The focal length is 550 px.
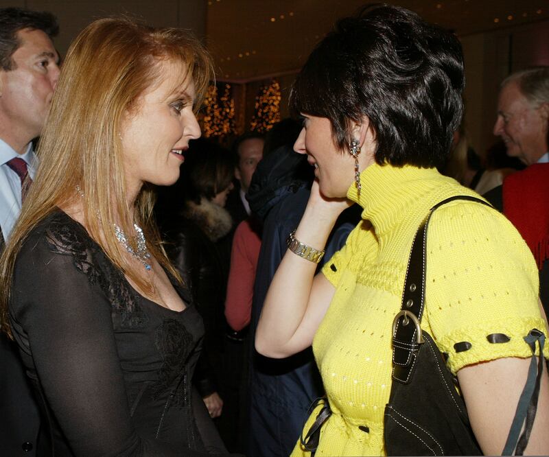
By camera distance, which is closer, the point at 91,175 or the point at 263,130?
the point at 91,175

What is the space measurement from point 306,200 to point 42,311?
1.15 metres

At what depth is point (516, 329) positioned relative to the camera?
3.18 ft

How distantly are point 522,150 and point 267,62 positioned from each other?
9.23 meters

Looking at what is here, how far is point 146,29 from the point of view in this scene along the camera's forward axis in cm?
153

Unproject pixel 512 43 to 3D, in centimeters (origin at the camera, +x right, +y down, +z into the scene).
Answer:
(340, -264, 790)

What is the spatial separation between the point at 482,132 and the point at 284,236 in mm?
7004

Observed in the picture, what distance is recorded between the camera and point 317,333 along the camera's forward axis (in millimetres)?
1471

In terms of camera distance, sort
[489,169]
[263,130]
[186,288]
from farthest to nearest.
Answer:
[263,130], [489,169], [186,288]

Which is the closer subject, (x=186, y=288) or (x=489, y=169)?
(x=186, y=288)

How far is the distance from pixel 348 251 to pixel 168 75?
70 cm

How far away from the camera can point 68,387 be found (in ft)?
3.71

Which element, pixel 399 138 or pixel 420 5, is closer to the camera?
pixel 399 138

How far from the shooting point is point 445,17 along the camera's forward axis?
25.2 ft

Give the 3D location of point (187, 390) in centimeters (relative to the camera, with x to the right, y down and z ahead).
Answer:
(-24, 45, 154)

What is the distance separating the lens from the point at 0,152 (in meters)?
2.28

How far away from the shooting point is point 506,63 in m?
7.98

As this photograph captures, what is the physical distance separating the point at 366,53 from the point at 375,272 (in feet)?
1.70

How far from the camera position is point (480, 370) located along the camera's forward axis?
99 cm

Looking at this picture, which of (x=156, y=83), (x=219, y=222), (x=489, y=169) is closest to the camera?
(x=156, y=83)

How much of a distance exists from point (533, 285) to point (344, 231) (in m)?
0.89

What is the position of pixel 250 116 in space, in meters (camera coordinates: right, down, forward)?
(-0.63, -2.94, 14.59)

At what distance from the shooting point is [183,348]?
1.43 metres
